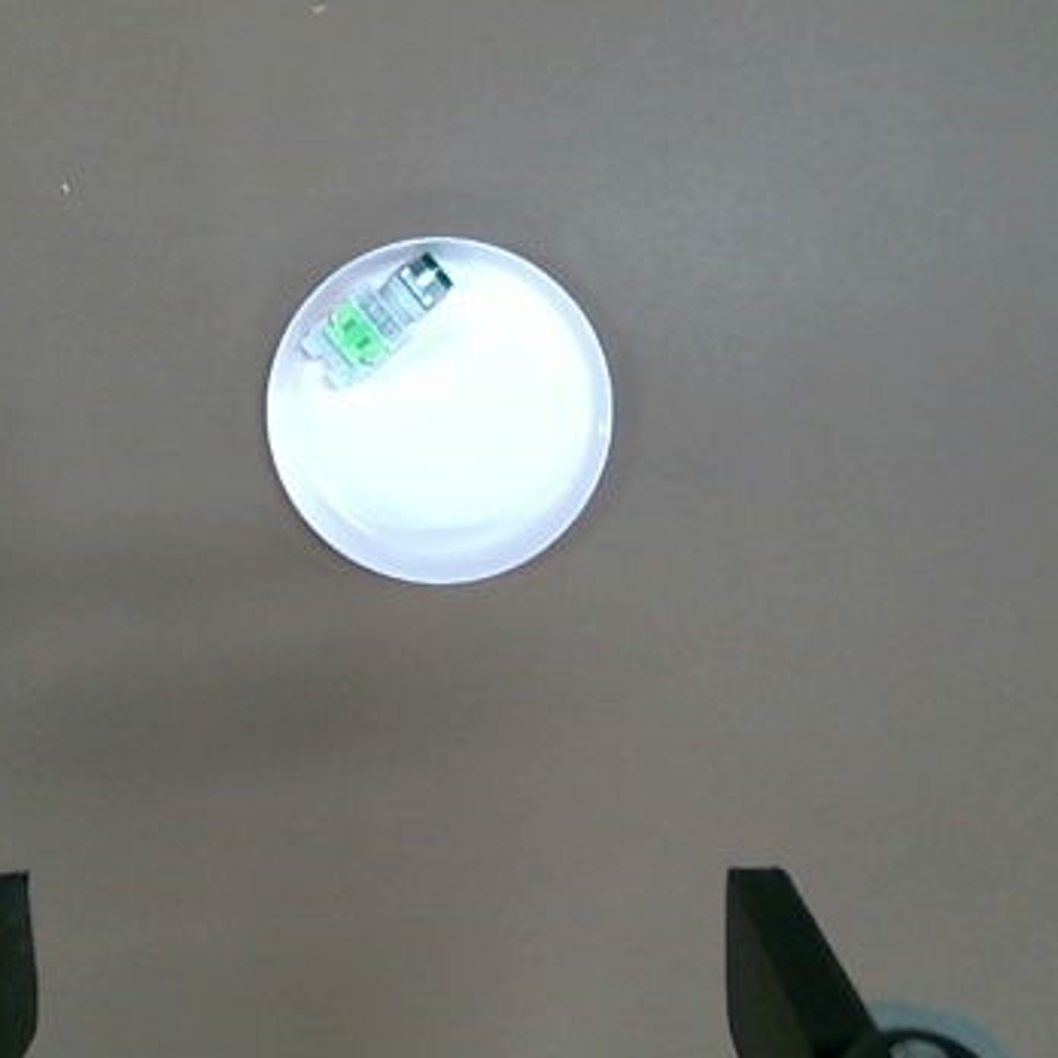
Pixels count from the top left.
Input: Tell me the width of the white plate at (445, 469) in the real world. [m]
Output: 0.186 m
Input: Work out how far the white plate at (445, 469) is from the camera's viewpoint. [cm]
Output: 64.5 cm
